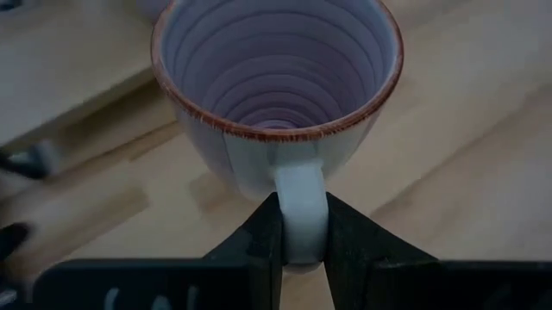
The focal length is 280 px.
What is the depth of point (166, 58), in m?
0.10
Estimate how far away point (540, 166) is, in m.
0.22
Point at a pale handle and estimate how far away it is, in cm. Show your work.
Location: (297, 176)
Opposite edges: (297, 163), (310, 264)
Size in pixels = sqrt((310 - 297)^2 + (264 - 163)^2) = 102 px
Physical size: about 3.3 cm
Depth = focal length * physical size / size in pixels = 280 * 3.3 / 102 = 9.1 cm
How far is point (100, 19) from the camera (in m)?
0.22
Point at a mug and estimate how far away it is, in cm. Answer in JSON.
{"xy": [277, 70], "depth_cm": 14.8}
